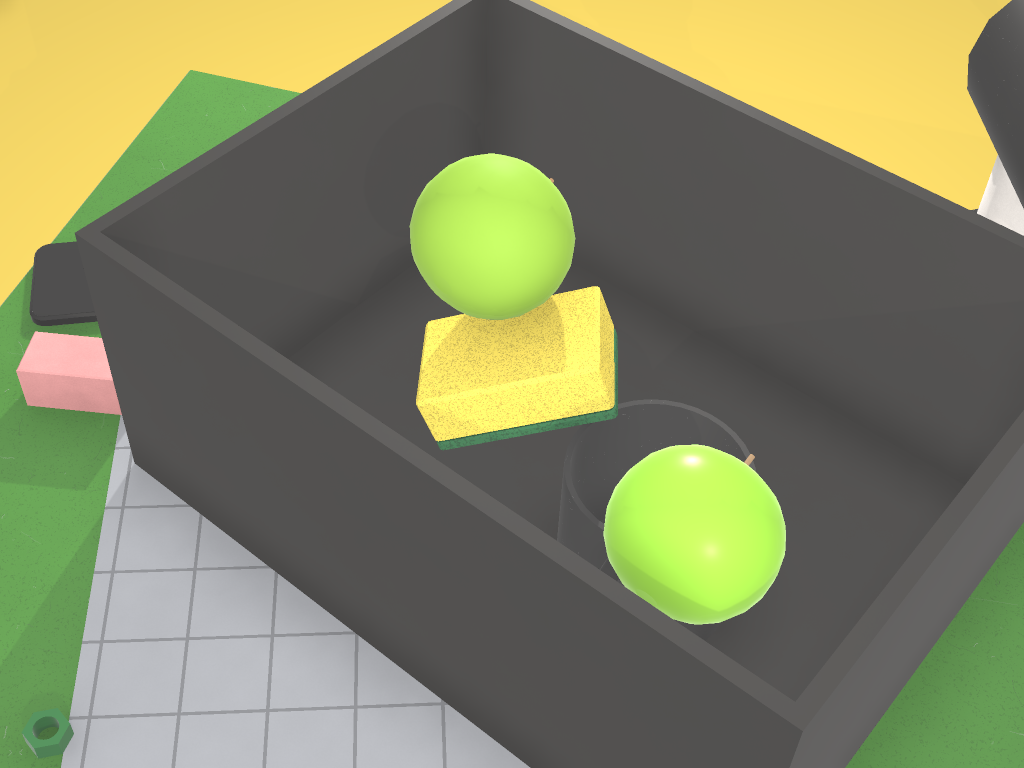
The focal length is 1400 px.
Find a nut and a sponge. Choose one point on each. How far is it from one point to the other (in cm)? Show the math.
Nut: pixel (53, 742), depth ≈ 65.7 cm
Sponge: pixel (519, 371), depth ≈ 67.5 cm
Difference across the image ≈ 27.9 cm
Depth difference = 67.5 - 65.7 = 1.8 cm
Distance = √(difference across the image² + depth difference²) = √(27.9² + 1.8²) = 28.0 cm
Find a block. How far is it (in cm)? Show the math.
Pixel: (67, 374)
Edge pixels: (67, 408), (74, 335)
Apparent size = √((74 - 67)² + (408 - 335)²) = 73 px
Actual size ≈ 4.2 cm
Distance from the camera = focal length × actual size / apparent size = 1400 × 4.2 / 73 = 80.5 cm
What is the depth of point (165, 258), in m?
0.708
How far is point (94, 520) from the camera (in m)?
0.758
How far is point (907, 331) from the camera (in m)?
0.753
